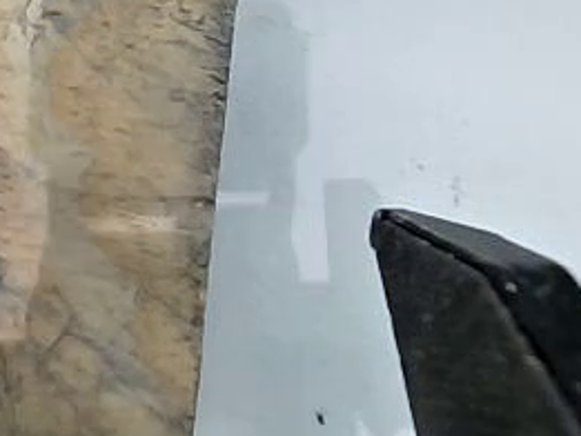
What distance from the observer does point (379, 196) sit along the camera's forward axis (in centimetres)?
13.1

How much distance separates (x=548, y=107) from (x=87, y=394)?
0.107 metres

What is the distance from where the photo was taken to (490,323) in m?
0.072

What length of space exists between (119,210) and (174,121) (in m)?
0.016

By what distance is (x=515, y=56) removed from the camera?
0.146 meters

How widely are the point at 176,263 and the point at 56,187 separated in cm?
2.1

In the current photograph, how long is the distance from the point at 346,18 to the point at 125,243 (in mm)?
68

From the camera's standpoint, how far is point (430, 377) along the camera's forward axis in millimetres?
90

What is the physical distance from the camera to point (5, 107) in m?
0.093

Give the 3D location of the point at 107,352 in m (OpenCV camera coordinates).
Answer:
(-0.025, 0.019, 0.091)

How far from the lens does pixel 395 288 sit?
0.332ft

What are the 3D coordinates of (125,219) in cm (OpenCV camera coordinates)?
(-2.4, 0.0, 9.5)

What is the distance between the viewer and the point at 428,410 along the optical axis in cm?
9.0

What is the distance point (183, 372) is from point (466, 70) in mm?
86

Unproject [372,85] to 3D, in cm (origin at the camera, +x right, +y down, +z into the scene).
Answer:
(1.6, -2.6, 13.4)

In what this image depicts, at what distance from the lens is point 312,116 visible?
0.425 ft

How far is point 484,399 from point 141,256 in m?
0.048

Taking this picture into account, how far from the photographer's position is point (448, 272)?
8.3cm
